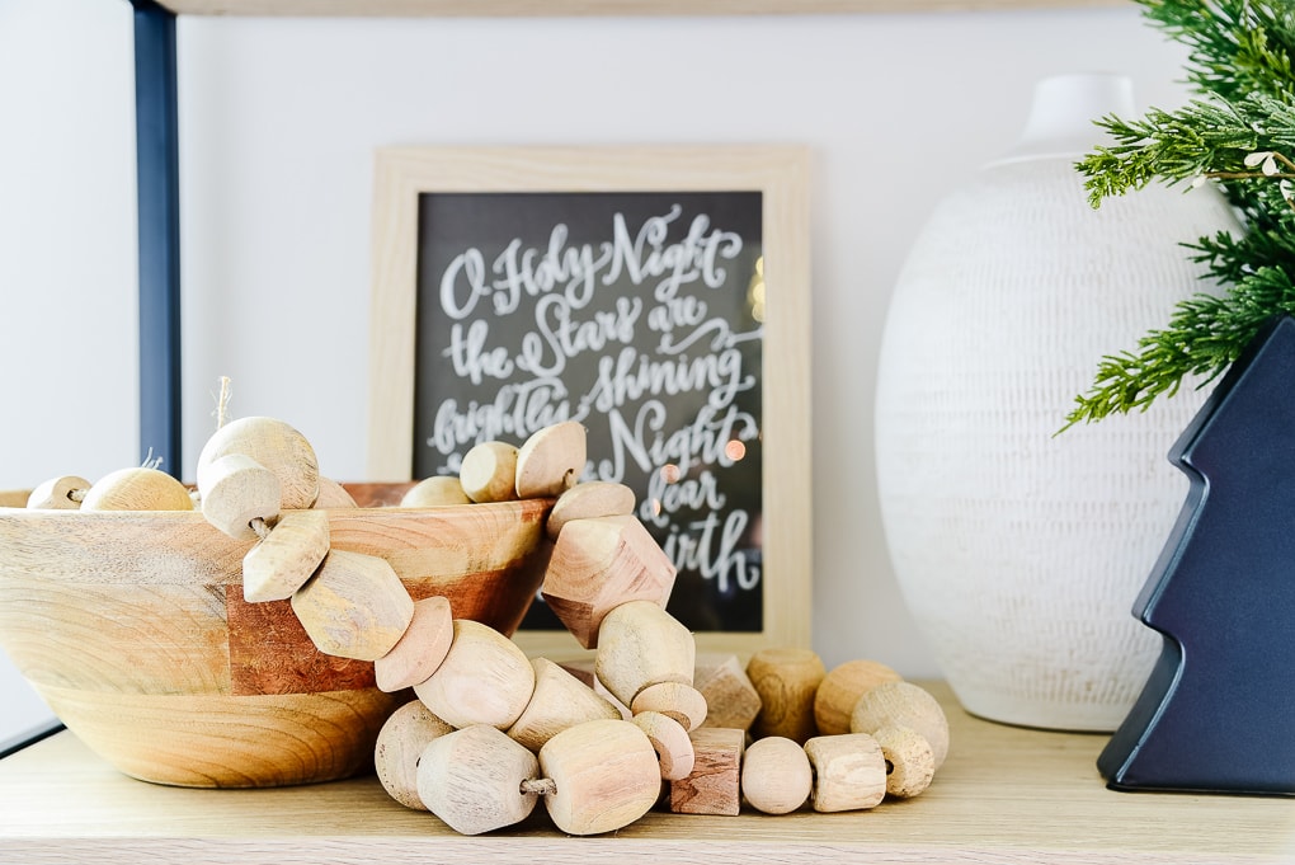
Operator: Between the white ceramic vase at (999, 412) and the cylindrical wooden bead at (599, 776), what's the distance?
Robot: 287 millimeters
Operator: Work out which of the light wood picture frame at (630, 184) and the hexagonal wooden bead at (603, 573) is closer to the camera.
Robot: the hexagonal wooden bead
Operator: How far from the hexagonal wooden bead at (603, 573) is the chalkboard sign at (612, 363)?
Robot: 278 millimeters
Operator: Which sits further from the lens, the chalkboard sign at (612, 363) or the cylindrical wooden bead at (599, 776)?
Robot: the chalkboard sign
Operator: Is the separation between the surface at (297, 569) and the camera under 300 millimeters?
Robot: no
